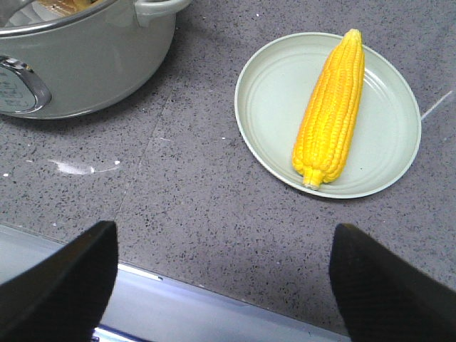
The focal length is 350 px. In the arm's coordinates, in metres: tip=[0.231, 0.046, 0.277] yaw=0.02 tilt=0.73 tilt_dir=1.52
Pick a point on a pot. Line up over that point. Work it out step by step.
Pot: at (68, 65)
Going straight down, the gripper lands at: (206, 276)
Offset right in the image ≈ -0.114 m
Offset up in the image ≈ 0.150 m
Image right, in the arm's axes = (cos(yaw), sin(yaw)) = (cos(0.02), sin(0.02)) = (1.000, 0.020)
Image up, in the arm's axes = (-sin(yaw), cos(yaw)) = (-0.020, 1.000)
Move = offset right × image right + offset up × image up = -0.114 × (1.000, 0.020) + 0.150 × (-0.020, 1.000) = (-0.117, 0.148) m
Target = tip + move = (0.231, 0.046) + (-0.117, 0.148) = (0.114, 0.194) m
Distance to move = √((-0.117)² + 0.148²) = 0.189 m
Already lined up (within 0.02 m)? 0.189 ≥ 0.02, so no
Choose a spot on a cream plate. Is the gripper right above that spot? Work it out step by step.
Cream plate: at (278, 78)
Going straight down, the gripper lands at: (206, 276)
Offset right in the image ≈ 0.074 m
Offset up in the image ≈ 0.212 m
Image right, in the arm's axes = (cos(yaw), sin(yaw)) = (cos(0.02), sin(0.02)) = (1.000, 0.020)
Image up, in the arm's axes = (-sin(yaw), cos(yaw)) = (-0.020, 1.000)
Move = offset right × image right + offset up × image up = 0.074 × (1.000, 0.020) + 0.212 × (-0.020, 1.000) = (0.070, 0.213) m
Target = tip + move = (0.231, 0.046) + (0.070, 0.213) = (0.301, 0.259) m
Distance to move = √(0.070² + 0.213²) = 0.224 m
Lined up (within 0.02 m)? 0.224 ≥ 0.02, so no
